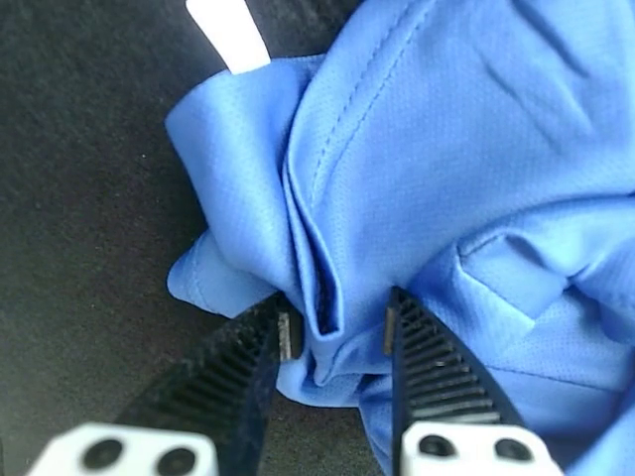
1. Which is the more distant of point [73, 452] and the white tag at [228, 35]? Format: JSON
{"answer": "white tag at [228, 35]"}
2. Range to the blue shirt at [466, 148]? Give it in mm. Format: JSON
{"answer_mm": 123}
3. Tell me the distance from the viewpoint to point [89, 32]. Give it in mm. Format: JSON
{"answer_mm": 137}
